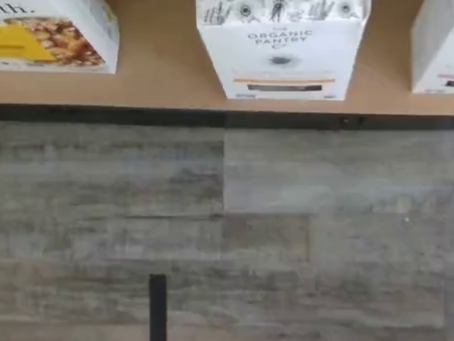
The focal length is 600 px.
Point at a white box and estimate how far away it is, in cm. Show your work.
Pixel: (281, 41)
Opposite edges: (204, 41), (360, 41)
Size in the image = 360 - 204 = 156 px
Physical size: about 11.9 cm
Depth = focal length * physical size / size in the image = 600 * 11.9 / 156 = 45.8 cm
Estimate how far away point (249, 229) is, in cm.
67.8
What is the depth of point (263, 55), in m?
0.489
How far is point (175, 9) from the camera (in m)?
0.621
